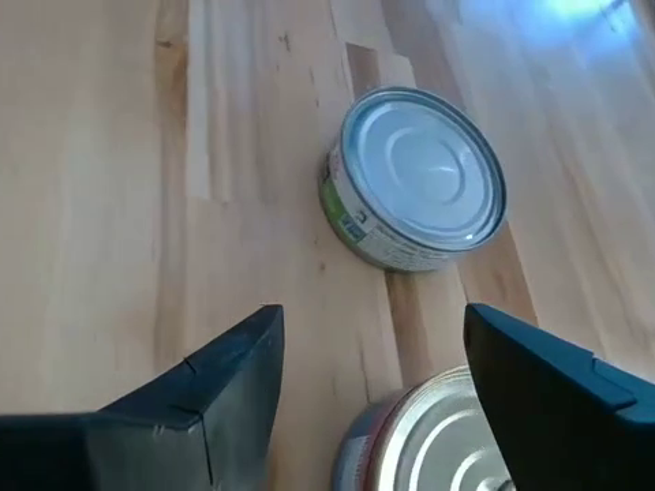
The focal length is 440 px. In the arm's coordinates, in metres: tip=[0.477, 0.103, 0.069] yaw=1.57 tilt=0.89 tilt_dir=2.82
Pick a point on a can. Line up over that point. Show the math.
Can: pixel (410, 182)
Where the gripper would land: (296, 374)
Offset right in the picture ≈ 0.037 m
Offset up in the picture ≈ 0.078 m
Picture right, in the arm's axes = (cos(yaw), sin(yaw)) = (cos(1.57), sin(1.57)) = (0.001, 1.000)
Picture up, in the arm's axes = (-sin(yaw), cos(yaw)) = (-1.000, 0.001)
Move = offset right × picture right + offset up × picture up = 0.037 × (0.001, 1.000) + 0.078 × (-1.000, 0.001) = (-0.078, 0.037) m
Target = tip + move = (0.477, 0.103) + (-0.078, 0.037) = (0.399, 0.140) m
Distance to move = √((-0.078)² + 0.037²) = 0.086 m
Lined up before moving (within 0.02 m)? 0.086 ≥ 0.02, so no
